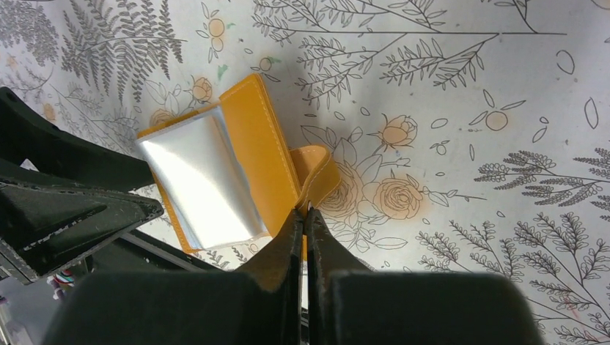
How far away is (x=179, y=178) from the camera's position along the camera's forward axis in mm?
225

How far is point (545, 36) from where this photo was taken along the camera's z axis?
13.2cm

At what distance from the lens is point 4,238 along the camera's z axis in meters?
0.175

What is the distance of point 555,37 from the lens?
0.130 metres

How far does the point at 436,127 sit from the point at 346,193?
66 mm

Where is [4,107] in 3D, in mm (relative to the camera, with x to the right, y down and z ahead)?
(-202, -44, 213)

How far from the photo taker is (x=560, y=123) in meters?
0.138

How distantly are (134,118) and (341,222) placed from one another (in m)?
0.196

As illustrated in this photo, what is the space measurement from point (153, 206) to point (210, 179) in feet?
0.146

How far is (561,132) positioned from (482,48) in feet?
0.168

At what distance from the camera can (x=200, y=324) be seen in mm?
30

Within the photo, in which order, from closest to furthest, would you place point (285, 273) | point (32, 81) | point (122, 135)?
point (285, 273) → point (122, 135) → point (32, 81)

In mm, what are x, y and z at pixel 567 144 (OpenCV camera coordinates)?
(117, -12, 139)

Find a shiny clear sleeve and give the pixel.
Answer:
(202, 180)

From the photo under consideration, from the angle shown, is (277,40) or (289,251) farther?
(277,40)

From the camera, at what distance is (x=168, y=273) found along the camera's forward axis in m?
0.034

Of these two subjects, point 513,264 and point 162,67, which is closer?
point 513,264

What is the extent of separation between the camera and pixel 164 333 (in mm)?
30
